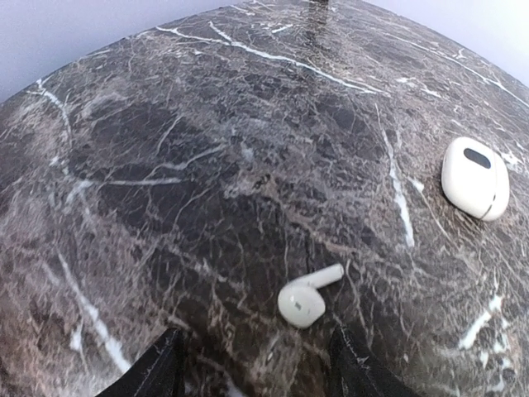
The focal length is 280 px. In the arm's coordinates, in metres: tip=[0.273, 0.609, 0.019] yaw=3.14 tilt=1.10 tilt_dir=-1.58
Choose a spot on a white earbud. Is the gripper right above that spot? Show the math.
White earbud: at (302, 305)
Where the gripper would land: (257, 345)
Gap right in the image: about 0.017 m
Gap up in the image: about 0.012 m
Image right, in the arm's axes = (cos(yaw), sin(yaw)) = (cos(3.14), sin(3.14)) = (-1.000, 0.002)
Image up, in the arm's axes = (-sin(yaw), cos(yaw)) = (-0.002, -1.000)
Move = gap right * image right + gap up * image up = 0.017 * (-1.000, 0.002) + 0.012 * (-0.002, -1.000) = (-0.017, -0.012) m
New position = tip + move = (0.273, 0.609) + (-0.017, -0.012) = (0.256, 0.597) m
Length of the move = sqrt((-0.017)^2 + (-0.012)^2) = 0.021 m
Lined up (within 0.02 m)? 0.021 >= 0.02, so no
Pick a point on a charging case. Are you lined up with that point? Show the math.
Charging case: at (474, 175)
Where the gripper would land: (257, 345)
Gap right in the image: about 0.116 m
Gap up in the image: about 0.066 m
Image right, in the arm's axes = (cos(yaw), sin(yaw)) = (cos(3.14), sin(3.14)) = (-1.000, 0.002)
Image up, in the arm's axes = (-sin(yaw), cos(yaw)) = (-0.002, -1.000)
Move = gap right * image right + gap up * image up = 0.116 * (-1.000, 0.002) + 0.066 * (-0.002, -1.000) = (-0.116, -0.066) m
New position = tip + move = (0.273, 0.609) + (-0.116, -0.066) = (0.157, 0.543) m
Length of the move = sqrt((-0.116)^2 + (-0.066)^2) = 0.133 m
Lined up (within 0.02 m)? 0.133 >= 0.02, so no
